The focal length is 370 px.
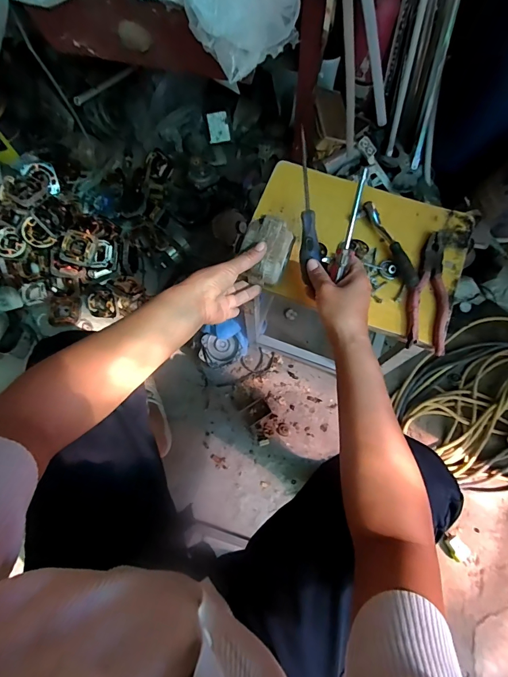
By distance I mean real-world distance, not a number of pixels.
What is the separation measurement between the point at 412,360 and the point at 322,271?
1.915 feet

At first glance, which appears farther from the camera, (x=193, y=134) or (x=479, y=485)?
(x=193, y=134)

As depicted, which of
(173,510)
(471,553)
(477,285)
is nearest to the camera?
(173,510)

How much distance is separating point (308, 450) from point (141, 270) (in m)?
0.658

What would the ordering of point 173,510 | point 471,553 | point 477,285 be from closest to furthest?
1. point 173,510
2. point 471,553
3. point 477,285

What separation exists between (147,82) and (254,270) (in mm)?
948

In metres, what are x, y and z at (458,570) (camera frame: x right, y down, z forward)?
(0.450, 0.511, 0.809)

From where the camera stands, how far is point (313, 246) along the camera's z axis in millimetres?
482

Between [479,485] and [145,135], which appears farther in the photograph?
[145,135]

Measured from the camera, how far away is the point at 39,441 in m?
0.310

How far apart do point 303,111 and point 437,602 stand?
0.956m

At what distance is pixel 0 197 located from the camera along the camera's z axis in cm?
98.8

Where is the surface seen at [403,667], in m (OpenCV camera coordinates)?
(0.099, 0.217, 0.243)

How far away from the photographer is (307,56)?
78.2 centimetres

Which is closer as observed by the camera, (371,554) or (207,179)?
(371,554)

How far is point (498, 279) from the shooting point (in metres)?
0.910

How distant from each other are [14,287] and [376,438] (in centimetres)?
101.9

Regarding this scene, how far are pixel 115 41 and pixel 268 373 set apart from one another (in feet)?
2.346

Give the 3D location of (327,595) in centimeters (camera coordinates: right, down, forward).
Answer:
(8.2, 28.5, 40.7)

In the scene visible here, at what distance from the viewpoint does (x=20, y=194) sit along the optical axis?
93.8 centimetres

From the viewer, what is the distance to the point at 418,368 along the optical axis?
0.935 meters

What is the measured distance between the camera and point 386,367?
26.60 inches

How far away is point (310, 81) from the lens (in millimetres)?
820
